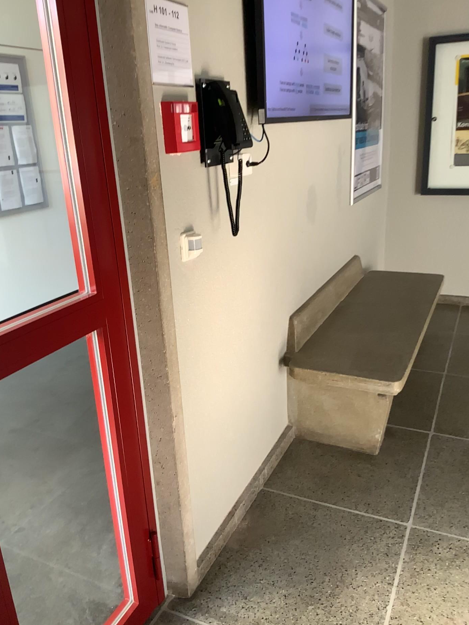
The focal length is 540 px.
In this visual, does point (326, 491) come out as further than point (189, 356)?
Yes

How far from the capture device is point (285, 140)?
2.37 metres

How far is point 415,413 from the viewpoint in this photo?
9.31 feet

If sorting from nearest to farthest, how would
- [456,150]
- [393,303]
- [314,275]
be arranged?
[314,275] < [393,303] < [456,150]

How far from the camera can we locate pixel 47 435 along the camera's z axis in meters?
2.84

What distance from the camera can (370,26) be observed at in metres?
3.57

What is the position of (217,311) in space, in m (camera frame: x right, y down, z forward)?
(-0.06, 0.00, 1.91)

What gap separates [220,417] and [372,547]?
2.39 ft

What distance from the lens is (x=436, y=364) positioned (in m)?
3.37

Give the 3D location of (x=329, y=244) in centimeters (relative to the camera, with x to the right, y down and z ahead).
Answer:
(55, -39, 313)

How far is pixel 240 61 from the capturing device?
1868mm

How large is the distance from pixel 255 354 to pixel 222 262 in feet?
1.69

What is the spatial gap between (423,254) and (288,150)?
2.41 metres

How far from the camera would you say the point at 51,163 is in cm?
464

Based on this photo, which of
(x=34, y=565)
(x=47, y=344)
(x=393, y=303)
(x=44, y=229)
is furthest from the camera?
(x=44, y=229)

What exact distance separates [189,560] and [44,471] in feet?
3.42

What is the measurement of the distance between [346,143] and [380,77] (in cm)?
89

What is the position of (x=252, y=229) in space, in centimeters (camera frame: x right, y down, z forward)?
(7, -32, 212)

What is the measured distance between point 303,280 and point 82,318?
1.62 meters

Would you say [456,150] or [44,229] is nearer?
[456,150]

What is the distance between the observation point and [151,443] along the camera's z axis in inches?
64.5

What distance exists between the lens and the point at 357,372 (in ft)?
7.66
